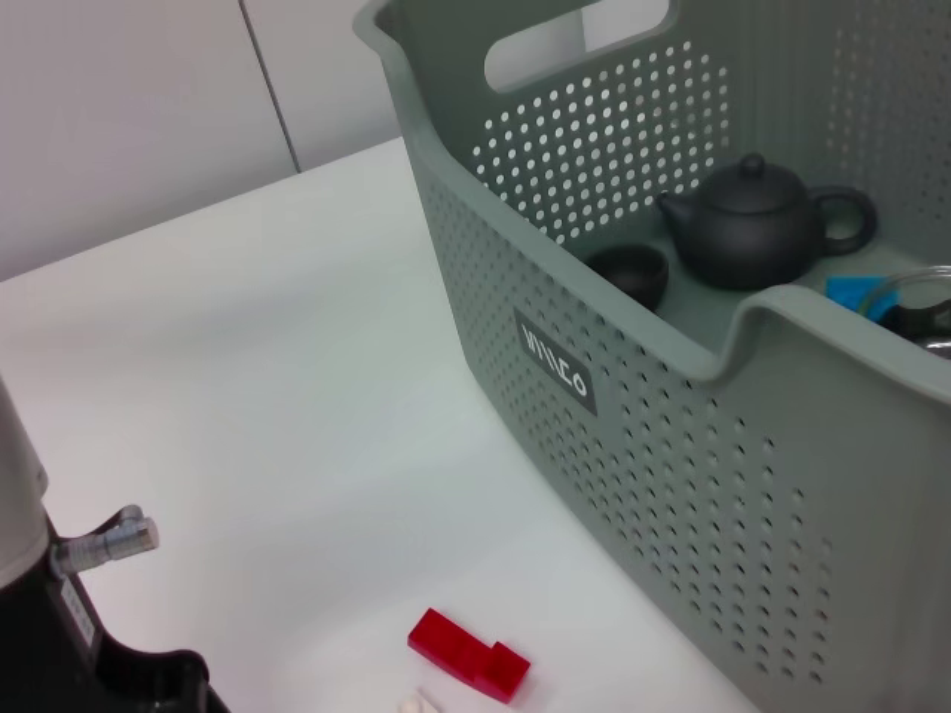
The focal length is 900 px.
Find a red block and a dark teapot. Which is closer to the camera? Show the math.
Red block: pixel (468, 655), depth ~ 35.4 cm
Dark teapot: pixel (758, 222), depth ~ 48.1 cm
Compare the depths: 35.4 < 48.1
Closer to the camera: red block
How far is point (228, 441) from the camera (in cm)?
49.2
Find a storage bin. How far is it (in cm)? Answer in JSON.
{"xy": [624, 446], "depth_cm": 30.7}
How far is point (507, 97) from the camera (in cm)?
46.3
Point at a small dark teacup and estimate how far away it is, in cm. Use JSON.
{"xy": [627, 272], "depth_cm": 51.0}
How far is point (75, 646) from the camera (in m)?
0.26
